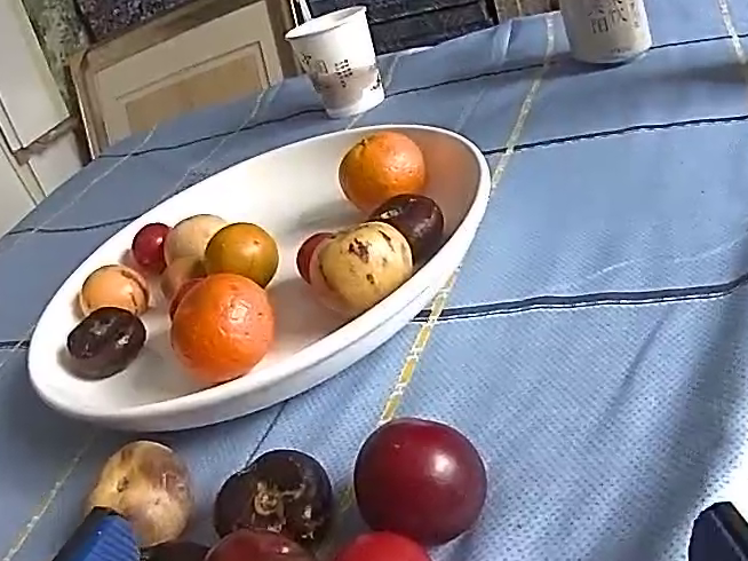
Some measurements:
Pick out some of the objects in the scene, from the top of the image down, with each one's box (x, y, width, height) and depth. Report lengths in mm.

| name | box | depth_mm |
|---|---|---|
| white paper cup | [286, 6, 98, 113] | 549 |
| white oval plate | [27, 125, 463, 307] | 442 |
| orange fruit | [339, 131, 88, 82] | 361 |
| dark purple fruit | [369, 193, 76, 71] | 326 |
| orange fruit | [204, 222, 75, 65] | 340 |
| orange fruit | [170, 274, 104, 110] | 276 |
| dark purple fruit | [65, 308, 81, 72] | 324 |
| dark purple fruit | [214, 450, 120, 97] | 218 |

